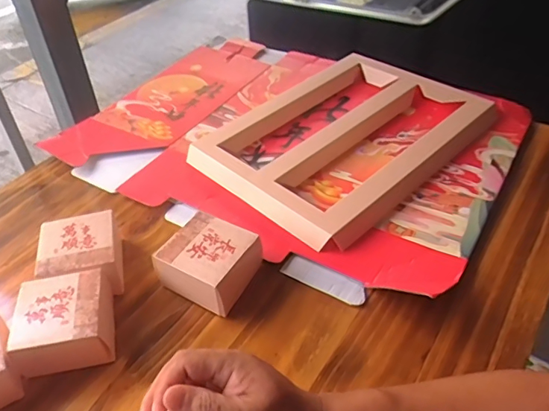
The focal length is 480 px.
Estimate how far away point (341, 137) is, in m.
0.700
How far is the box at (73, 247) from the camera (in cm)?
55.6
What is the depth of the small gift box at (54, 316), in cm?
48.3
